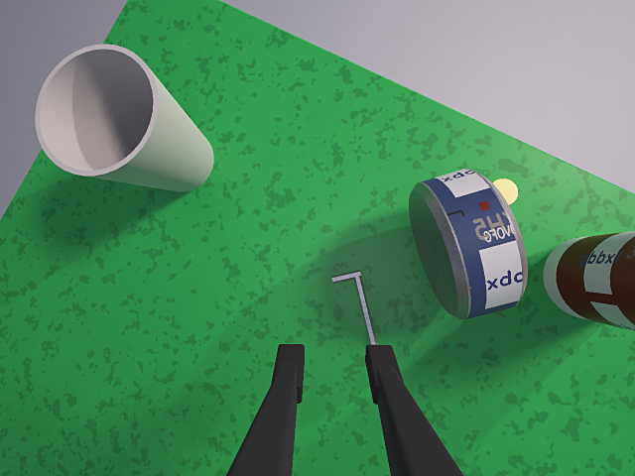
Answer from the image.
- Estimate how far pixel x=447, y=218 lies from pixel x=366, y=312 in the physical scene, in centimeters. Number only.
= 10.4
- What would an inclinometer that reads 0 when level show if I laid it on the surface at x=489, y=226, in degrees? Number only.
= 8
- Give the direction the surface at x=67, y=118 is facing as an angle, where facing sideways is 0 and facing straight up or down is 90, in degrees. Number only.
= 7
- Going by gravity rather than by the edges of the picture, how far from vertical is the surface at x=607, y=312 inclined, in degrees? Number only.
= 1
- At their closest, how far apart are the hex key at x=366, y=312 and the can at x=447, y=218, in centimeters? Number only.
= 4.4
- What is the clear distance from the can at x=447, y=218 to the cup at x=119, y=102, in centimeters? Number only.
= 14.9
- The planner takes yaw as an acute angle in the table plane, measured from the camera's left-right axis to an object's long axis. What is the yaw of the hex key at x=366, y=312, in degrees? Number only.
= 77
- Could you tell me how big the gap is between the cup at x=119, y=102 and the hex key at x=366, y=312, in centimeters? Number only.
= 12.9
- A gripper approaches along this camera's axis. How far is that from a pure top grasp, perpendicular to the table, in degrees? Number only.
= 9
